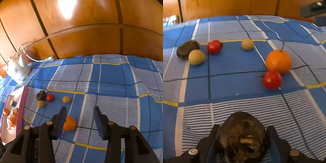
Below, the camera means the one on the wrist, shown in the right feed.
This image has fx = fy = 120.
how wide would u say the cherry tomato at (272,79) is

~2.7 cm

how far away is the rough round fruit at (242,140) from the camera in this shot

~8.9 cm

need distance the rough round fruit at (242,140) to the cherry tomato at (272,79)

~9.2 cm

